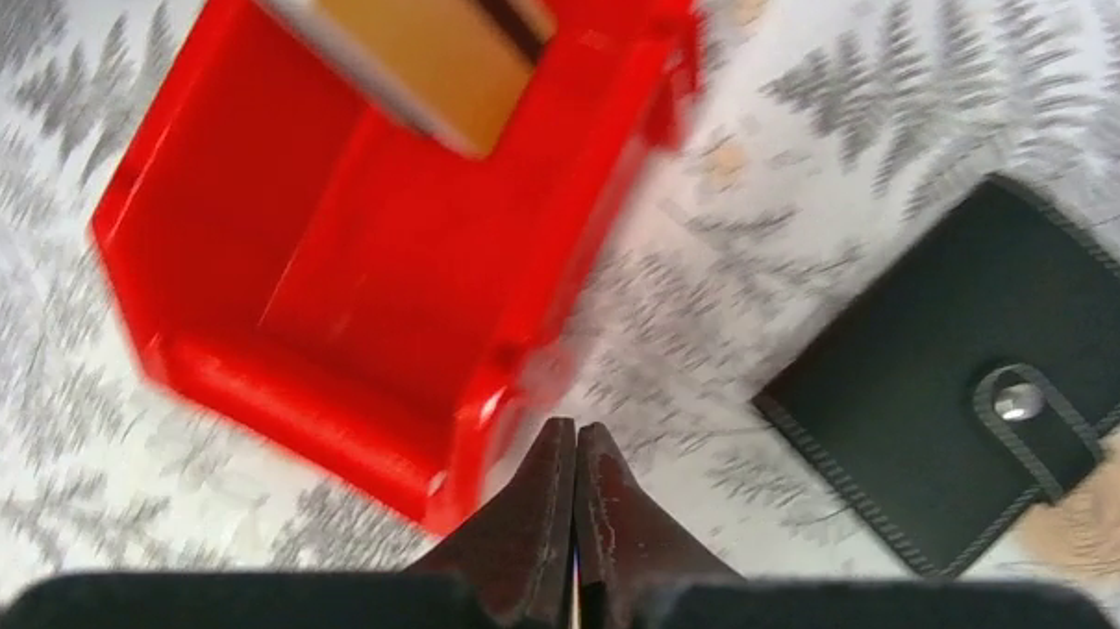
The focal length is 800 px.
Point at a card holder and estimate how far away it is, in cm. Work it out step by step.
Position in the image: (974, 370)
Edges: (850, 508), (1107, 250)
Apparent size = sqrt((1107 - 850)^2 + (508 - 250)^2) = 364 px
True size: about 10.5 cm
Distance = focal length * true size / apparent size = 800 * 10.5 / 364 = 23.1 cm
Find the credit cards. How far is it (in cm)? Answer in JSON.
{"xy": [410, 0], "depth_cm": 21.8}
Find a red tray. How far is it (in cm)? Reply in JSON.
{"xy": [252, 259], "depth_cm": 26.3}
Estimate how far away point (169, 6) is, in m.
0.302
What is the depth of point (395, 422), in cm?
23.1
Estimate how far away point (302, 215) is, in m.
0.278
